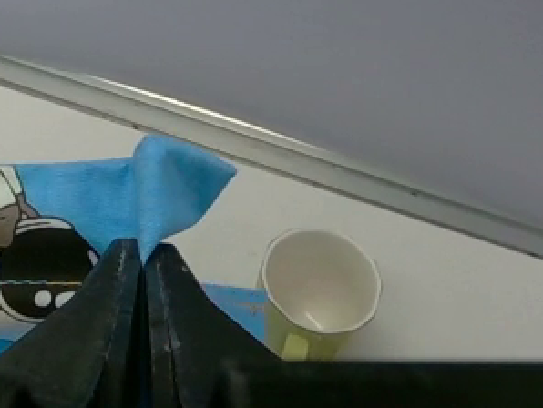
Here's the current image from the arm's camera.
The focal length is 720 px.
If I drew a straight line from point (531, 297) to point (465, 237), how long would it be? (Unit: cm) 7.3 cm
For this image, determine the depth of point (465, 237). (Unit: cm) 69.8 cm
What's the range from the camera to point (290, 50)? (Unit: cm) 63.3 cm
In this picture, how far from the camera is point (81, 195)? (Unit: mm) 149 mm
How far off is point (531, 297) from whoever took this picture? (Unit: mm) 672 mm
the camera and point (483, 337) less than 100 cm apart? yes
